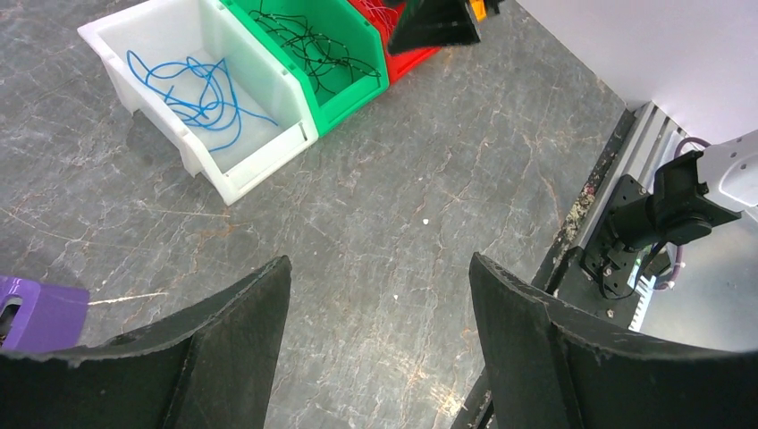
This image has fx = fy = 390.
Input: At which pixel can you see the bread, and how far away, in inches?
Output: I can't find the bread in this picture.
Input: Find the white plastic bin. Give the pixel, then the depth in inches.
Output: (x=268, y=163), 14.8 inches
